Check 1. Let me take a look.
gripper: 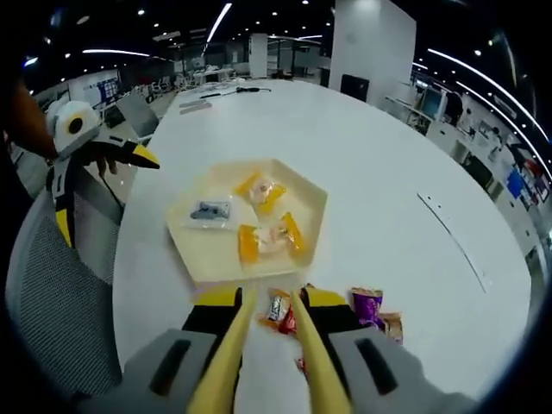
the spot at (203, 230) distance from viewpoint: 0.23 m
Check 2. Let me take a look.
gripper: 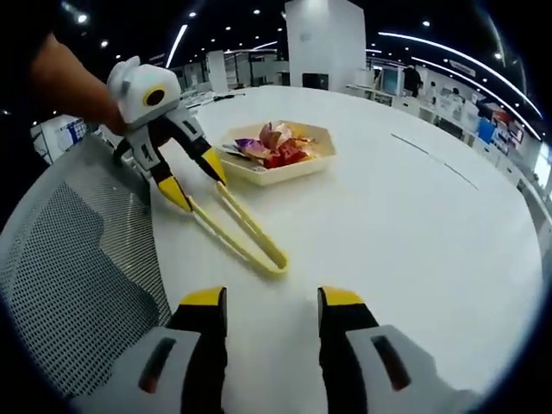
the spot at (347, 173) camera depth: 0.26 m
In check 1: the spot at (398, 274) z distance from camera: 0.19 m
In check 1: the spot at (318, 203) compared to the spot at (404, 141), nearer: the spot at (318, 203)
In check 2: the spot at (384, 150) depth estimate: 0.32 m
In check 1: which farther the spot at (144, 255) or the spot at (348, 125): the spot at (348, 125)
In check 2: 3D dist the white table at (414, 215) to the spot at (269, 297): 0.20 m
